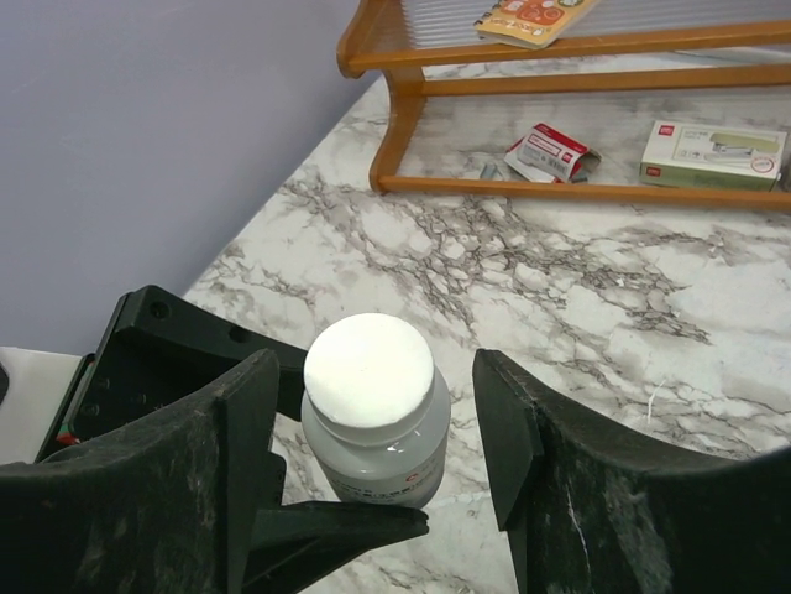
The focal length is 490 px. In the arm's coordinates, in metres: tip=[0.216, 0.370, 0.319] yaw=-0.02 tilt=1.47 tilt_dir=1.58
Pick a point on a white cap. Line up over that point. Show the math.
White cap: pixel (368, 365)
Going straight down, the gripper lands at: (375, 359)
Gap right in the picture: about 0.000 m
Gap up in the picture: about -0.004 m
Picture right, in the arm's axes = (cos(yaw), sin(yaw)) = (cos(-0.02), sin(-0.02)) = (1.000, -0.020)
Picture up, in the arm's axes = (-sin(yaw), cos(yaw)) = (0.020, 1.000)
Move = gap right * picture right + gap up * picture up = 0.000 * (1.000, -0.020) + (-0.004) * (0.020, 1.000) = (0.000, -0.004) m
Target = tip + move = (0.216, 0.370) + (0.000, -0.004) = (0.216, 0.366) m
Distance to move = sqrt(0.000^2 + (-0.004)^2) = 0.004 m
Lined up before moving (within 0.02 m)? 0.004 < 0.02, so yes
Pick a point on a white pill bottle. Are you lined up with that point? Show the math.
White pill bottle: pixel (377, 396)
Going straight down, the gripper lands at: (375, 359)
Gap right in the picture: about 0.003 m
Gap up in the picture: about -0.014 m
Picture right, in the arm's axes = (cos(yaw), sin(yaw)) = (cos(-0.02), sin(-0.02)) = (1.000, -0.020)
Picture up, in the arm's axes = (-sin(yaw), cos(yaw)) = (0.020, 1.000)
Move = gap right * picture right + gap up * picture up = 0.003 * (1.000, -0.020) + (-0.014) * (0.020, 1.000) = (0.003, -0.014) m
Target = tip + move = (0.216, 0.370) + (0.003, -0.014) = (0.219, 0.356) m
Distance to move = sqrt(0.003^2 + (-0.014)^2) = 0.014 m
Lined up (within 0.02 m)? 0.014 < 0.02, so yes
